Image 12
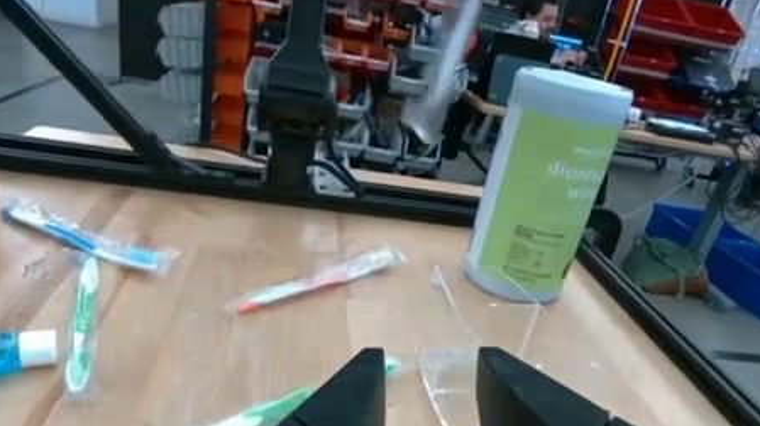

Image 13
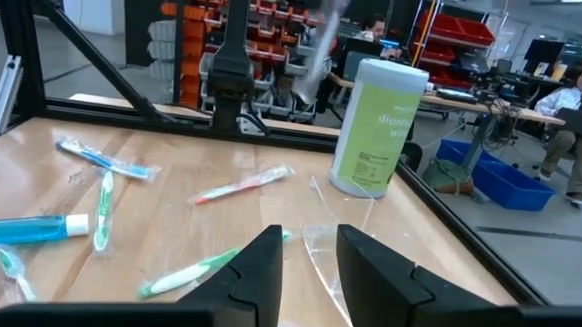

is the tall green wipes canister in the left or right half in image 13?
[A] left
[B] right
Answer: B
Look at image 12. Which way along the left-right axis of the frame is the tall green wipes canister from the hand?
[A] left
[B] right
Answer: B
